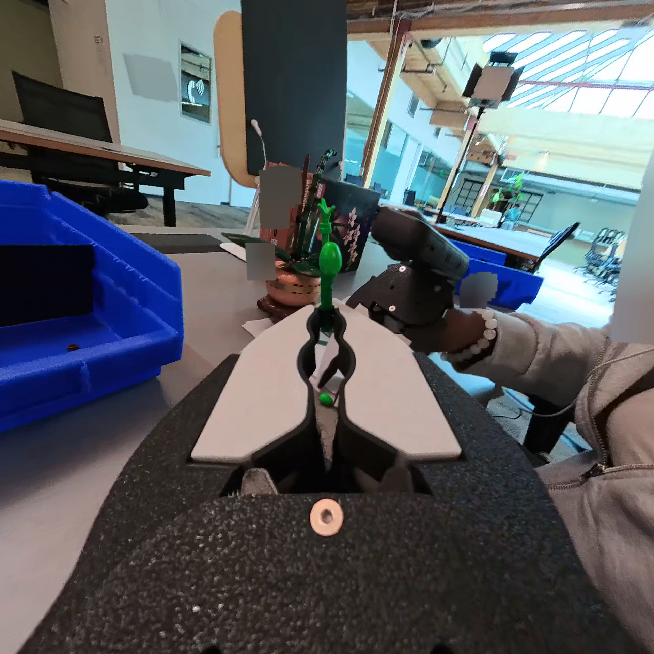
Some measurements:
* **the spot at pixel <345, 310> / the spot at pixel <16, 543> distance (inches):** 7.6
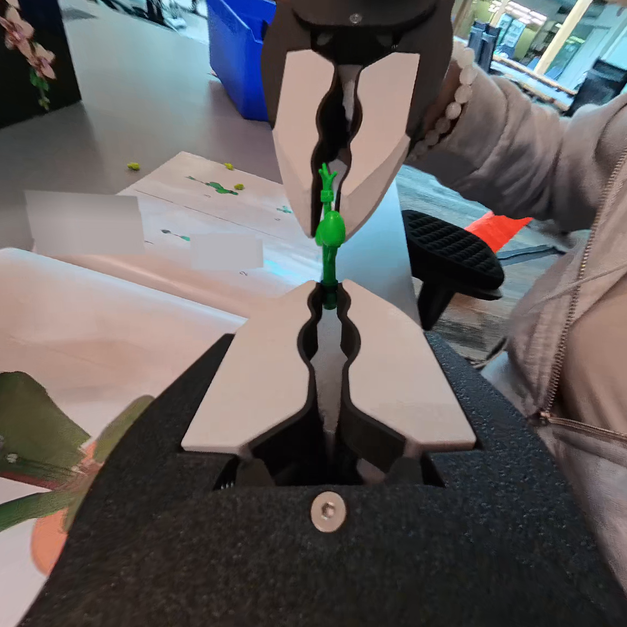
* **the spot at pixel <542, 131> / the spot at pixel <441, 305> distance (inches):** 10.4
